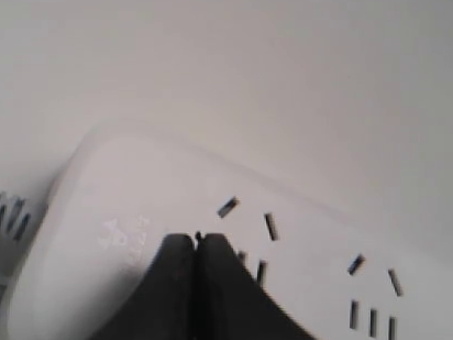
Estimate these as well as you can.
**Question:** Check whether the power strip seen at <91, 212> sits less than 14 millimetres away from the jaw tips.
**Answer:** No.

